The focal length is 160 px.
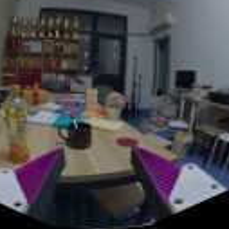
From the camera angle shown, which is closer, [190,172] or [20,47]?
[190,172]

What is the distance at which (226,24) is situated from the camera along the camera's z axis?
1645 millimetres

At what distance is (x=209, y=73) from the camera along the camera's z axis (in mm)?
2260

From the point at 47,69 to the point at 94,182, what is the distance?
340.7 centimetres

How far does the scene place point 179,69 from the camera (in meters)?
3.097

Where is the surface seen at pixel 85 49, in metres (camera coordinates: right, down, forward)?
(-0.703, -1.596, 3.629)

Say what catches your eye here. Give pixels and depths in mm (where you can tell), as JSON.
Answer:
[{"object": "monitor", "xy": [186, 80], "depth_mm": 2807}, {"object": "dark cup", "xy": [76, 136], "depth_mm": 531}, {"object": "clear bottle", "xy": [17, 127]}]

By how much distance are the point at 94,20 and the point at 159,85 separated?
2.508 metres

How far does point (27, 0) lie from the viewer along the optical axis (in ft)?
8.848

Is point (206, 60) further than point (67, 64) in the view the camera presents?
No

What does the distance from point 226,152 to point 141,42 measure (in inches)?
139.89

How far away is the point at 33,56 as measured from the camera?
3107mm

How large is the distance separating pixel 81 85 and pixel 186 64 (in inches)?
89.38

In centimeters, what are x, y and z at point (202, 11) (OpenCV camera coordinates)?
(169.2, -174.7, 206.4)

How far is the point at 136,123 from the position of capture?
3465mm

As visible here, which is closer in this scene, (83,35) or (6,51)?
(6,51)

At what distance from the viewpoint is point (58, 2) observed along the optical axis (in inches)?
118.19

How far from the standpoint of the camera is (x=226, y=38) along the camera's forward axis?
1743 mm
